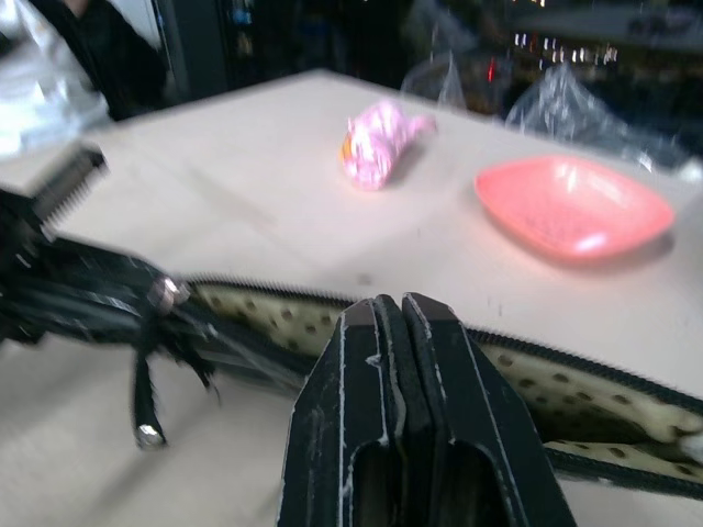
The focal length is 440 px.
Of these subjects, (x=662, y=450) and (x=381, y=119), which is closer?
(x=662, y=450)

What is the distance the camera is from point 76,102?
87.9cm

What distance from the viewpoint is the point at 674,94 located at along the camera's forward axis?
0.834 meters

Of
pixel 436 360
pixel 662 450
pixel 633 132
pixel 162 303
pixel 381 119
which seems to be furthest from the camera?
pixel 633 132

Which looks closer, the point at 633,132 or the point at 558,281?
the point at 558,281

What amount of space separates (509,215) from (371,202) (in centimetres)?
13.0

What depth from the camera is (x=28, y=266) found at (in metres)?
0.162

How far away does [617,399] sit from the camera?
10.0 centimetres

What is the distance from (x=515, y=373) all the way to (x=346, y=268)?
0.246 m

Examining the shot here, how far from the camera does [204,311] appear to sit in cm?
13.7

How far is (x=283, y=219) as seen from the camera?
40.8cm

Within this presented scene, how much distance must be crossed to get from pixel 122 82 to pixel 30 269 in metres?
0.937

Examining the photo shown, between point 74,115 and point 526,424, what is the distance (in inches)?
41.56

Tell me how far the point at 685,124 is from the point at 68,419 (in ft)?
3.393

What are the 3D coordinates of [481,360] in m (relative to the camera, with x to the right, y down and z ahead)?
(0.022, 0.015, 0.069)

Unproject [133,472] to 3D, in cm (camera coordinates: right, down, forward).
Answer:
(-10.8, 10.6, 21.9)

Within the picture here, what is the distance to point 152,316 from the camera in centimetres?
13.7

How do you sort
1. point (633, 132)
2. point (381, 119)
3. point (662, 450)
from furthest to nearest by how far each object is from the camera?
point (633, 132), point (381, 119), point (662, 450)

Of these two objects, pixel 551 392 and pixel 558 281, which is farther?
pixel 558 281

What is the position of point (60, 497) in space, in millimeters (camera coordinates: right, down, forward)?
(-140, 115, 211)

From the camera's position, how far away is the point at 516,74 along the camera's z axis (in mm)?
948

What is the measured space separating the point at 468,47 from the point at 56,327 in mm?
1104

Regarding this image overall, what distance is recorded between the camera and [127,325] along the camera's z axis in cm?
13.8
